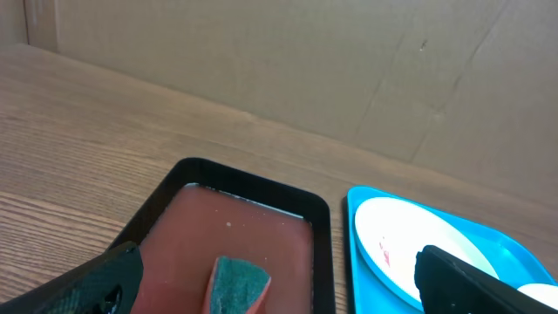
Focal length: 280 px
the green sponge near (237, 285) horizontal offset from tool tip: left: 0.035 m
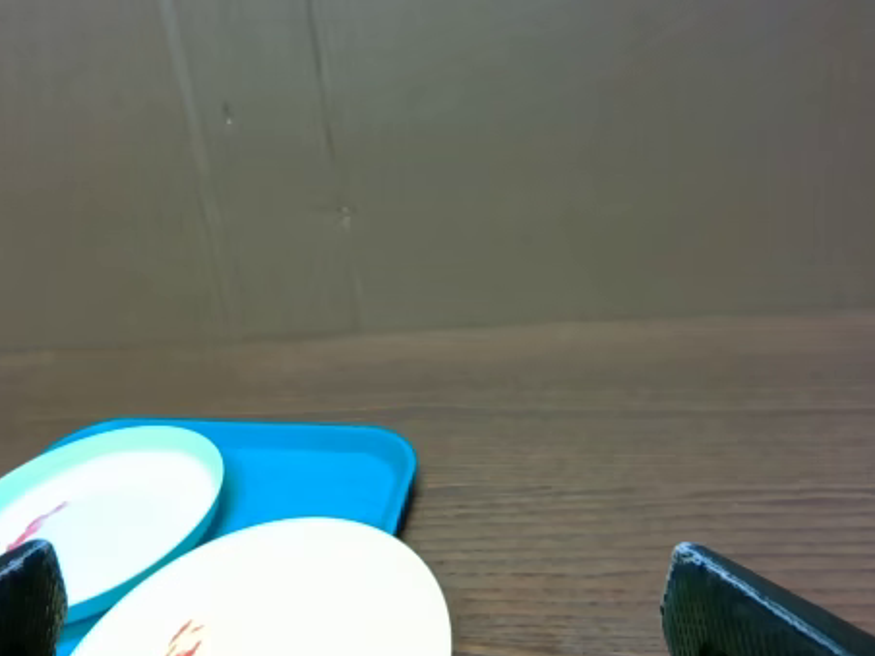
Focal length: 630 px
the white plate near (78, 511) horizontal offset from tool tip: left: 0.198 m
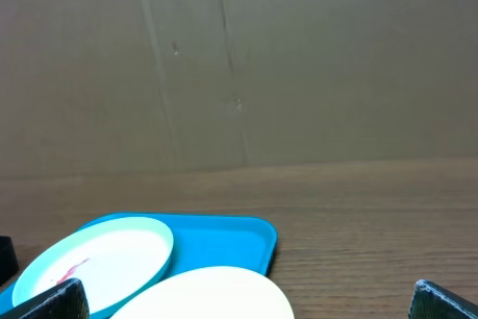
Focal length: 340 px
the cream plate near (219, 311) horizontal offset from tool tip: left: 0.027 m
